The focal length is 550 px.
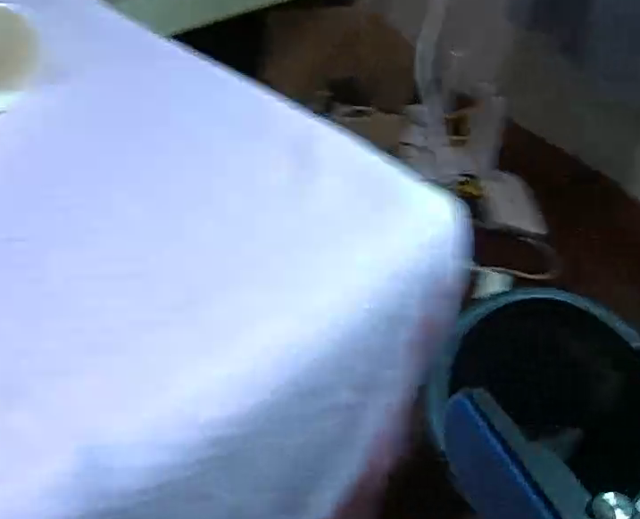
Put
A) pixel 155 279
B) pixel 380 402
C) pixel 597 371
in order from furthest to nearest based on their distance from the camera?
1. pixel 597 371
2. pixel 380 402
3. pixel 155 279

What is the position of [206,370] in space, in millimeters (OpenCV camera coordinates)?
(-39, 39, 186)

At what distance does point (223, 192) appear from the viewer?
0.808 ft

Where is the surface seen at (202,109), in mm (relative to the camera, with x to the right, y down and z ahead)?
(-65, -84, 294)

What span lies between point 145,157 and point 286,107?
85mm

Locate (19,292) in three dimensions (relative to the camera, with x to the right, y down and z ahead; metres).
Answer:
(-0.121, 0.015, 0.198)

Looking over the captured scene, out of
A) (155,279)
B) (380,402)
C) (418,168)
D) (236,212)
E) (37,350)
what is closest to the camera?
(37,350)

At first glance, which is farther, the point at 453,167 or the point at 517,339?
the point at 453,167

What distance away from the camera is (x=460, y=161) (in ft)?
3.155

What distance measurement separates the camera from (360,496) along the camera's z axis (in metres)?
0.416

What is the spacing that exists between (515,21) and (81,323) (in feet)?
2.491

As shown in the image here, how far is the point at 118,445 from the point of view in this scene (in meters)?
0.165

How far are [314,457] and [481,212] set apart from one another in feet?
2.372

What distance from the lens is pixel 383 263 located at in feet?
0.750

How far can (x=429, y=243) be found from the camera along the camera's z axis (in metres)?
0.242

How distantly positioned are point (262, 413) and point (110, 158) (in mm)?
152

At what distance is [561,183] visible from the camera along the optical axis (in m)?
0.978

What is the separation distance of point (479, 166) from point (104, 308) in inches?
33.96

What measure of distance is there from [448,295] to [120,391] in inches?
6.56

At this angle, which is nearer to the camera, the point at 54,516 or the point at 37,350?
the point at 54,516

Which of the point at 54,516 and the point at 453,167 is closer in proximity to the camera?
the point at 54,516

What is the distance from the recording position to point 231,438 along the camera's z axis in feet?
0.626

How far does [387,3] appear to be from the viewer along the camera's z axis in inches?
42.40
